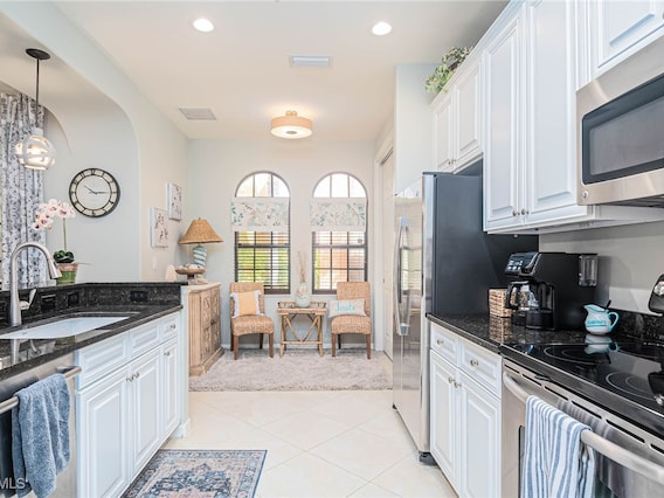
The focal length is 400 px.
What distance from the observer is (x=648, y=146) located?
1195 millimetres

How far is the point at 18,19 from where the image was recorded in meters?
2.12

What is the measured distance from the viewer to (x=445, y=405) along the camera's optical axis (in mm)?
2089

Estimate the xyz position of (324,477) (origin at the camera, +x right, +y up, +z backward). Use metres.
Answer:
(-0.04, -1.30, -2.25)

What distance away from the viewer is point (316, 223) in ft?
17.9

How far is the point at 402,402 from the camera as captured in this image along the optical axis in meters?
2.85

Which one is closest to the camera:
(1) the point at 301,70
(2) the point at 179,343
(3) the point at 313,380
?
(2) the point at 179,343

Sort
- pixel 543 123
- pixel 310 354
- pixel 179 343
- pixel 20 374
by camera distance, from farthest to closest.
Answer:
pixel 310 354 → pixel 179 343 → pixel 543 123 → pixel 20 374

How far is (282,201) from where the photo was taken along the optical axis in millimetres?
5437

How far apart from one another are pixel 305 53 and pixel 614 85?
2266 millimetres

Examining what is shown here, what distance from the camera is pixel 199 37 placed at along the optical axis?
278cm

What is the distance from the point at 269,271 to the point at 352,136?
2.15 m

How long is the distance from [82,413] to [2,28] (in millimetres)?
2162

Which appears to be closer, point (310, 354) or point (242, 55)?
point (242, 55)

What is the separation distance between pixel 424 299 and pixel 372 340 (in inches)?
122

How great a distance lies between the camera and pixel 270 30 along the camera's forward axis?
2710 millimetres

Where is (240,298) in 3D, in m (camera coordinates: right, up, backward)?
(-1.15, -0.62, -4.93)

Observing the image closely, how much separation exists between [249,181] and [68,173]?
7.74ft

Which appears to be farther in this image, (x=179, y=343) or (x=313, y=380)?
(x=313, y=380)

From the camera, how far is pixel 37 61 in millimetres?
2547

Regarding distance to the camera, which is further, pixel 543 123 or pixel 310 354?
pixel 310 354

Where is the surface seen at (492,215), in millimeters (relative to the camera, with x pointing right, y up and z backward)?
(887, 184, -2220)

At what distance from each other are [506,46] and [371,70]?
148 cm
